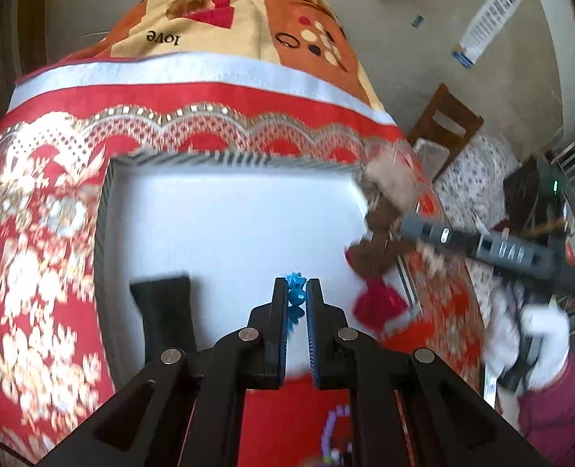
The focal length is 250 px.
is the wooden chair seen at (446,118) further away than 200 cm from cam No
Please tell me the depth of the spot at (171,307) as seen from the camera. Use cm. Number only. 17.3
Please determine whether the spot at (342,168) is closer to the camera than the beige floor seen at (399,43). Yes
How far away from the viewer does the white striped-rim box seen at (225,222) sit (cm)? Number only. 25.9
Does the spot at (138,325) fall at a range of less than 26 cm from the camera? Yes
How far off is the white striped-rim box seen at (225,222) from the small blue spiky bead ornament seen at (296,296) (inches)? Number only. 5.9
